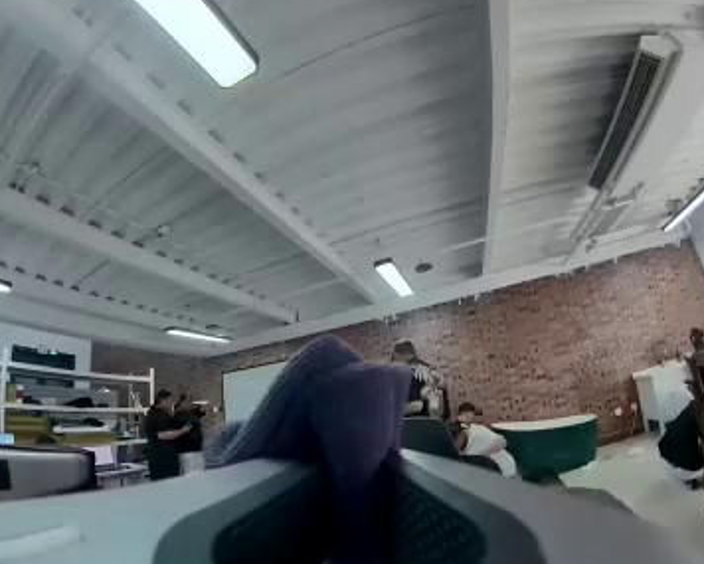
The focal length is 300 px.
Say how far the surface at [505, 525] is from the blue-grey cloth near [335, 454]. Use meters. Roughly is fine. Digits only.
0.05
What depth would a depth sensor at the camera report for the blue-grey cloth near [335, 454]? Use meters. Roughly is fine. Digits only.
0.08
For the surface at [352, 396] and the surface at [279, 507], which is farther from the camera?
surface at [352, 396]
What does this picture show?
It shows a low view of a large room with a white ribbed ceiling, a brick wall, several people in the background and a purplish-blue cloth up close.
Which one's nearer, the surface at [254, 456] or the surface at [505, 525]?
surface at [505, 525]
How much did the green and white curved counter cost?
I can't tell its price from the photo.
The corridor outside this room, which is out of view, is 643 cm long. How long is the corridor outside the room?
643 cm
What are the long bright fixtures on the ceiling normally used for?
They are used to light the room.
